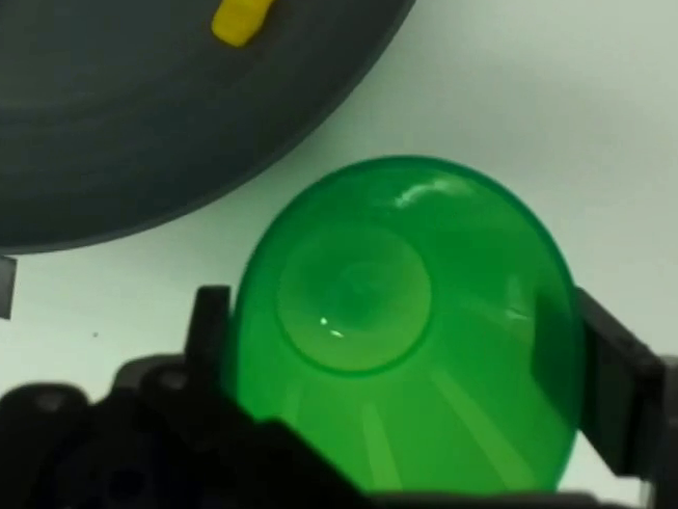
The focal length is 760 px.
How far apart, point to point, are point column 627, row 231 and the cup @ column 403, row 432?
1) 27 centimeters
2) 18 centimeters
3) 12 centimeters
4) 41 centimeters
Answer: 3
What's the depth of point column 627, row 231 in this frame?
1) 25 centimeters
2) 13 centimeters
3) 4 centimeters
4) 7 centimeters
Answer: 1
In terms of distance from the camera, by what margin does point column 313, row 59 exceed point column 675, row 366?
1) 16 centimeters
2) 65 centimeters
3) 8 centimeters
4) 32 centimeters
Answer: 3
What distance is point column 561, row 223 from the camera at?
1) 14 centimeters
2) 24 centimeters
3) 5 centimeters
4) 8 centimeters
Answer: 2
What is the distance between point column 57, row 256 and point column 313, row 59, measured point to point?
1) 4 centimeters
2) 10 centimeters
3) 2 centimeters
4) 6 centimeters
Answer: 2
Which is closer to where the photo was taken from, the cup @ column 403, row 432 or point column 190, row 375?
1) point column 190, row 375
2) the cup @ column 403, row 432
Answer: 1
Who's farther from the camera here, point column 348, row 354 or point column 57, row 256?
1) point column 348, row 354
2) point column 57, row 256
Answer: 2
